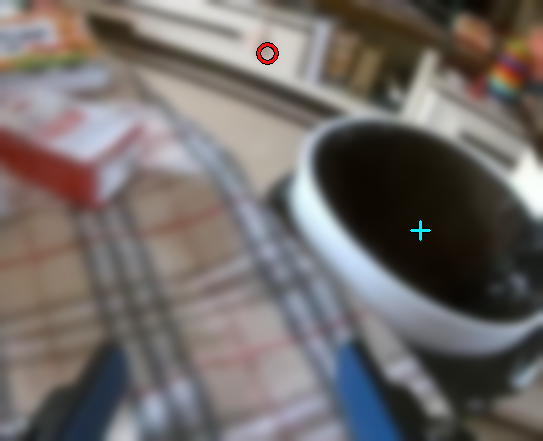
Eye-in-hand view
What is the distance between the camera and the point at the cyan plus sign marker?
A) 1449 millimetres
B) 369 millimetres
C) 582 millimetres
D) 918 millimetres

B)

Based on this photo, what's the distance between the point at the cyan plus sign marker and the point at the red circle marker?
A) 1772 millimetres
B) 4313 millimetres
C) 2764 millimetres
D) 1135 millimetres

D)

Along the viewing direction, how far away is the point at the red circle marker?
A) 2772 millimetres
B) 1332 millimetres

B)

